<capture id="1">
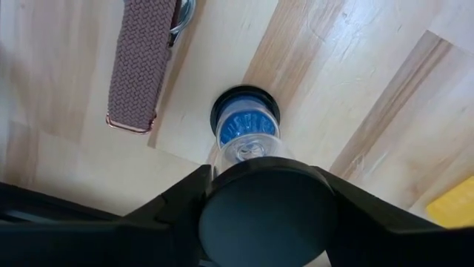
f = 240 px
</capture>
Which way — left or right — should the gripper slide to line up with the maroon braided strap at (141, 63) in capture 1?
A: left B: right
A
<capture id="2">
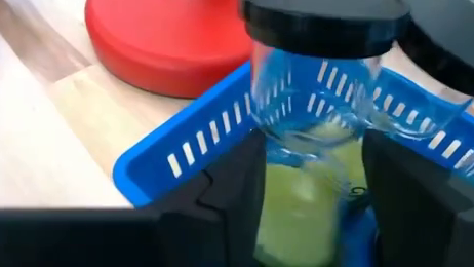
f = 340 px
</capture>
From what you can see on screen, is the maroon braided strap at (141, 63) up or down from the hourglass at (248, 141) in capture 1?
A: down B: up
B
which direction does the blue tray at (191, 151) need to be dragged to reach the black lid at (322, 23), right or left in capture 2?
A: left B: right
B
